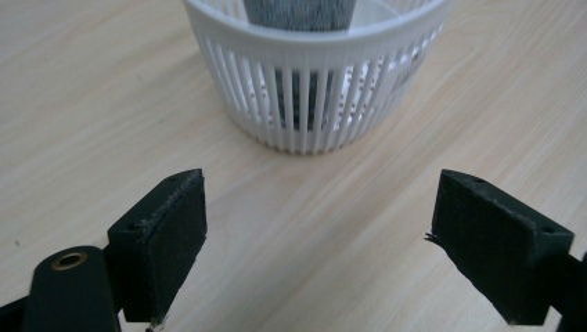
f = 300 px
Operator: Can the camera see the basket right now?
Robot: Yes
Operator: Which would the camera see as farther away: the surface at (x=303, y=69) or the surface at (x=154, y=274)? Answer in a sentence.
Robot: The surface at (x=303, y=69) sits farther back.
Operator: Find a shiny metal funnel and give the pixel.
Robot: I can't answer that: there isn't a shiny metal funnel in the photo.
